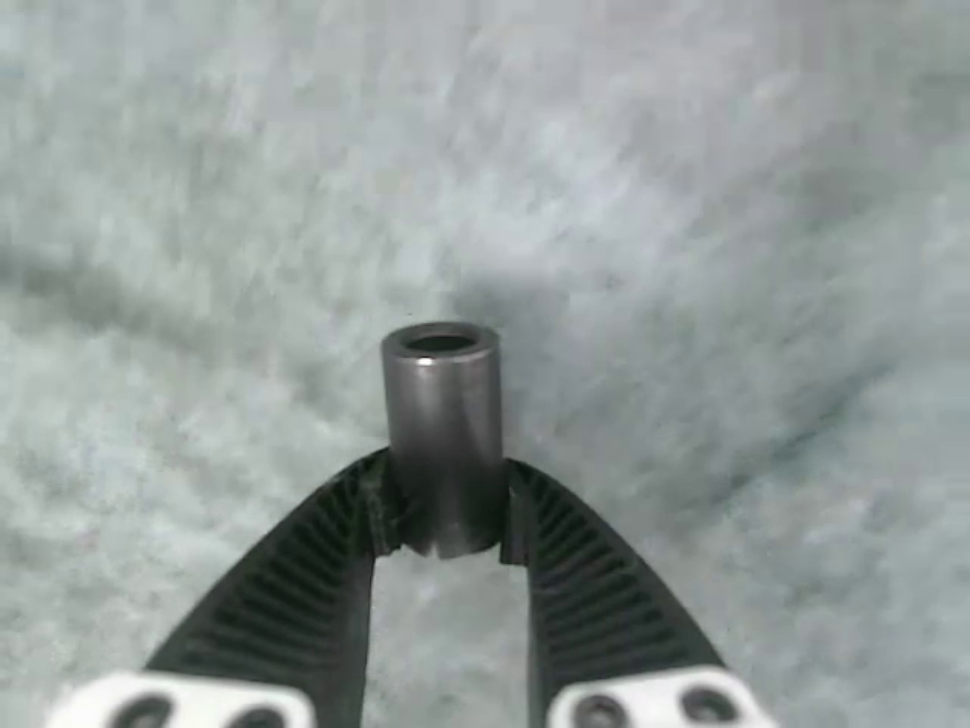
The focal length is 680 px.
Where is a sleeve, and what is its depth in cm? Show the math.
Position in the image: (441, 417)
Edge pixels: (438, 321), (451, 558)
Size in pixels = √((451 - 438)² + (558 - 321)²) = 237 px
True size ≈ 3.8 cm
Depth = focal length × true size / size in pixels = 680 × 3.8 / 237 = 10.9 cm
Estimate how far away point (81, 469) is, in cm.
12.1
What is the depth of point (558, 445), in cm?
13.0
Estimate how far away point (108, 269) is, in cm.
11.4
